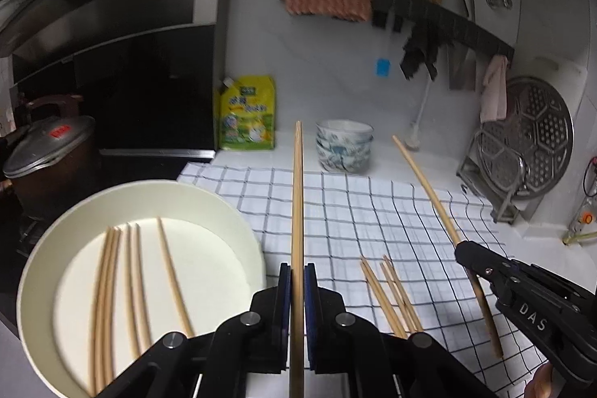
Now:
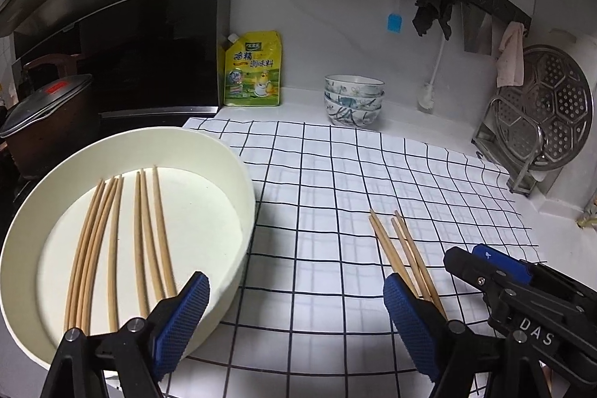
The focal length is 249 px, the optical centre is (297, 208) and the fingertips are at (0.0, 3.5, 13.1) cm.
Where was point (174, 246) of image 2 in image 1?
[187, 297]
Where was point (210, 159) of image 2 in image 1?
[213, 213]
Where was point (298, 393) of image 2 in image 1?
out of view
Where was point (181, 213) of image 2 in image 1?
[190, 265]
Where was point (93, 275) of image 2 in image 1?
[111, 319]
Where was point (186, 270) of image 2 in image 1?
[203, 321]
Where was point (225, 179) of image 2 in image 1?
[228, 233]
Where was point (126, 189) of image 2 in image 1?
[135, 238]
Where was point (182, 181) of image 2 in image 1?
[187, 233]
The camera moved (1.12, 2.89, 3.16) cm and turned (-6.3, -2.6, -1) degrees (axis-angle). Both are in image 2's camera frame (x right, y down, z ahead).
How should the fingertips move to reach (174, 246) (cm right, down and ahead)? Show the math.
In image 1: (187, 297)
Lens distortion: large, but it has little effect on this depth
Corrected for the turn = (187, 297) rotated by (6.3, 2.6, 1) degrees = (202, 264)
Parallax in x = 202 − 174 = 28 px
Pixels from centre = 202 − 297 = -95 px
Depth = (focal length × move right − pixels from centre × move ahead) / parallax = (249 × 1.12 − (-95) × 3.16) / 28 = (278.88 − (-300.2)) / 28 = 579.08 / 28 = 20.7 cm
Right of the camera ≈ -11.3 cm
Down from the camera ≈ 3.5 cm
Offset = (right, down, depth) − fingertips = (-11.3, 3.5, 20.7) − (0.0, 3.5, 13.1) = (-11.3, 0.0, 7.6) cm
Between the fingers? no
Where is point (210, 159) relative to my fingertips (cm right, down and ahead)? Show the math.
In image 1: (213, 213)
Lens distortion: too large to triangulate
Depth by eye ≈ 26.3 cm
Right of the camera ≈ -9.7 cm
Down from the camera ≈ -5.4 cm
Offset = (right, down, depth) − fingertips = (-9.7, -5.4, 26.3) − (0.0, 3.5, 13.1) = (-9.7, -8.9, 13.2) cm
Between the fingers? no
